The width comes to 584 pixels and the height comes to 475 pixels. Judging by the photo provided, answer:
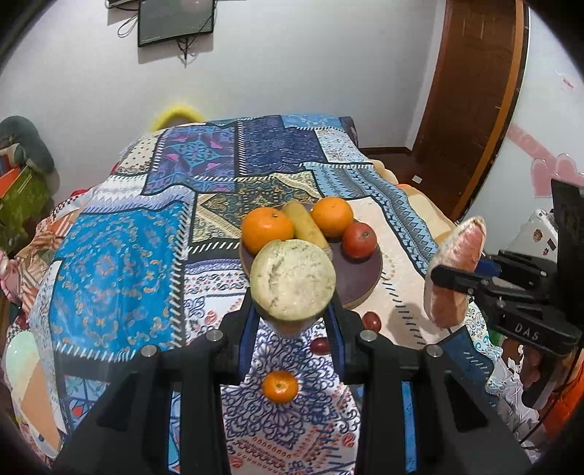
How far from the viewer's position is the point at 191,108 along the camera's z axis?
1.02 meters

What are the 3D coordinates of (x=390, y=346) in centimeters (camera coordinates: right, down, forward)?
(3.6, 4.0, 6.9)

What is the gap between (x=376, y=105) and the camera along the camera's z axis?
1536 mm

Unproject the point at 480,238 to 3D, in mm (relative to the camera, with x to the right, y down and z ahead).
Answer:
(157, 3, 139)

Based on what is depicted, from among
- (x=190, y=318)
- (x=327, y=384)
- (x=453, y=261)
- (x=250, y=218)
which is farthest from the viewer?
(x=250, y=218)

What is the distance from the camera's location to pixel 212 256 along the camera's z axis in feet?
0.93

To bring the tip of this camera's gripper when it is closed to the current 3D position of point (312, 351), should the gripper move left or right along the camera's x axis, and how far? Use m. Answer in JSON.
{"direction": "right", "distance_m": 0.021}

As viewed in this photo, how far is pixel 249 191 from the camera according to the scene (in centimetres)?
40.7

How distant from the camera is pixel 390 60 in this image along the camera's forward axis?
1238 mm

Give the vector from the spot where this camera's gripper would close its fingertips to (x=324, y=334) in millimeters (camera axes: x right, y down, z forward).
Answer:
(36, 75, 102)

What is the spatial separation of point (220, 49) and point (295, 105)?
61.8 centimetres

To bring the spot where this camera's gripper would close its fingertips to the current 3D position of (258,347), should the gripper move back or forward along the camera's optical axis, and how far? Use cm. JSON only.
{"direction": "forward", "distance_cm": 8.6}

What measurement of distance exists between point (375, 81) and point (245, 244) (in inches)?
69.39

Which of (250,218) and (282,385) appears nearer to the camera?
(282,385)

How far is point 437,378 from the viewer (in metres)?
0.05

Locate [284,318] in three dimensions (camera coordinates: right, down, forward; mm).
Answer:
(-3, 29, 76)

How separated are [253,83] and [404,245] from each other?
123.5 centimetres

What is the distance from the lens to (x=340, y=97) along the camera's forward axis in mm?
1371

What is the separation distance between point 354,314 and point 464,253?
0.416 feet

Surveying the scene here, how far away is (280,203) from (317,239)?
144mm

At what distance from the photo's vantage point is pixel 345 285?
27.4cm

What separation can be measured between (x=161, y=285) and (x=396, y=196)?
0.44m

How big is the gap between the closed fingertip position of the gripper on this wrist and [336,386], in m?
0.14

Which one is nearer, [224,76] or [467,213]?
[224,76]

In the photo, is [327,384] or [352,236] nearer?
[327,384]

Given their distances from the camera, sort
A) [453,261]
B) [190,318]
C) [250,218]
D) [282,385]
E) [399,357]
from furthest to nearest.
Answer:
[250,218] > [190,318] > [282,385] > [453,261] > [399,357]

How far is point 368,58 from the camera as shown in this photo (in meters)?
1.19
